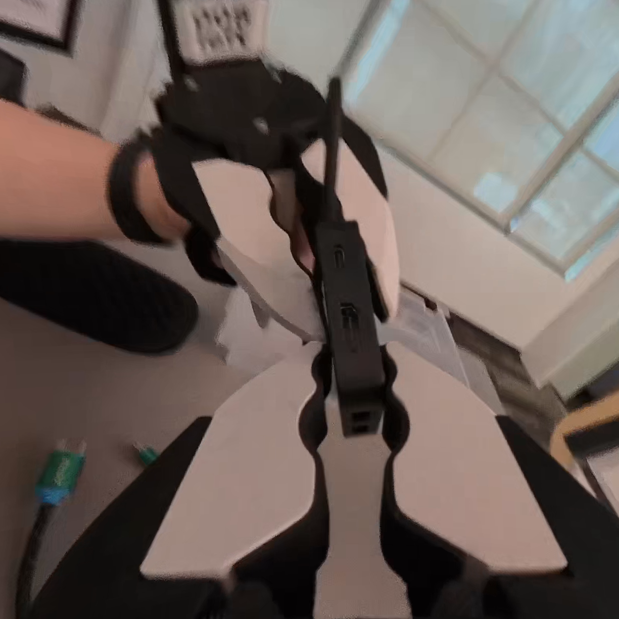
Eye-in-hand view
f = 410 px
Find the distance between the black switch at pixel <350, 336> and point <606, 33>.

roughly 333.3 cm

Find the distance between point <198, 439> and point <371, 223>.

roughly 11.3 cm

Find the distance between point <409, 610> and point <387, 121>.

roughly 285.5 cm

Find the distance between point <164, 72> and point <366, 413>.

roughly 305.1 cm

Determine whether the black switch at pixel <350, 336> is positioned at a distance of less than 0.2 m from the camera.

yep

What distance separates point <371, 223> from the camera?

roughly 16.9 cm

